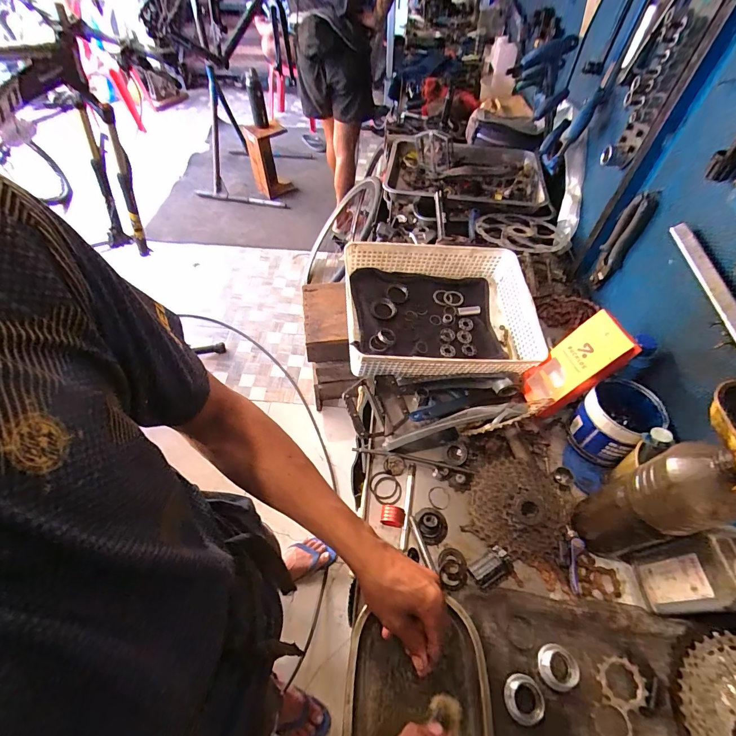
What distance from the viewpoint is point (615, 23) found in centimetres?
76.3

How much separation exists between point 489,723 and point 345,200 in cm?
207.5

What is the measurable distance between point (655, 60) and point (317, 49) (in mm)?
1443

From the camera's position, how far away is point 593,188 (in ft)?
2.471

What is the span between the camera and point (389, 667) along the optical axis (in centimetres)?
44.6

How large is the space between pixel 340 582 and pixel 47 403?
1.232 metres

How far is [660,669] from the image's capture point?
17.10 inches

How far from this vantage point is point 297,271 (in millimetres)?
2116

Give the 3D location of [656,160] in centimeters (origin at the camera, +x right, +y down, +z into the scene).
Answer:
(46.6, -33.5, 59.9)

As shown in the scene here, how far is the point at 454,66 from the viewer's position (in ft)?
4.919

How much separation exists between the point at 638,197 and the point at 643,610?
0.601 metres

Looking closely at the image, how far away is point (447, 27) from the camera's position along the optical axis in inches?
71.91

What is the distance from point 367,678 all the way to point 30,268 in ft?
1.705

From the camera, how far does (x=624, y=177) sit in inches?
26.17

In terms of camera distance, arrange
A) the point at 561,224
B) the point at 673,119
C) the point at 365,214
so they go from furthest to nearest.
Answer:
the point at 365,214
the point at 561,224
the point at 673,119

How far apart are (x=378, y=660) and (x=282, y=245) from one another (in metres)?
2.226

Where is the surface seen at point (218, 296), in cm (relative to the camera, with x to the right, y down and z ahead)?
(-79.7, -38.4, 198.0)

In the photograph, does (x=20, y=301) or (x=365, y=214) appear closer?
(x=20, y=301)

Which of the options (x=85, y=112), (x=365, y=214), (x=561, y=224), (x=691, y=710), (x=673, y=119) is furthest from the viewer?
(x=365, y=214)

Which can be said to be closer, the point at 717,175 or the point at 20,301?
the point at 20,301

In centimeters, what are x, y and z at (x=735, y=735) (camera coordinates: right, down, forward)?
(34.8, 34.8, 35.1)

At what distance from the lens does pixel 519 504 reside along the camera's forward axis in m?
0.495

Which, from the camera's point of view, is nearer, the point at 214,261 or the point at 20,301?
the point at 20,301
